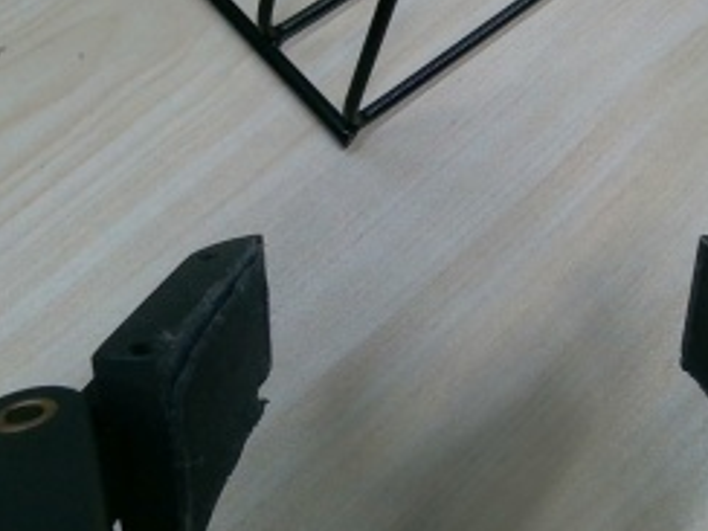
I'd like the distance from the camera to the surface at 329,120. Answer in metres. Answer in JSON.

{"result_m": 0.148}

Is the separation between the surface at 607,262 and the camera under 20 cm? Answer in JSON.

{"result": true}

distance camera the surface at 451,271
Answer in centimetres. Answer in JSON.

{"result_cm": 13.5}

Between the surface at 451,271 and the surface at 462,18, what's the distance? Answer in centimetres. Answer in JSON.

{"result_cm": 6.9}

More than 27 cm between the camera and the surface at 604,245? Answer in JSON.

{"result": false}

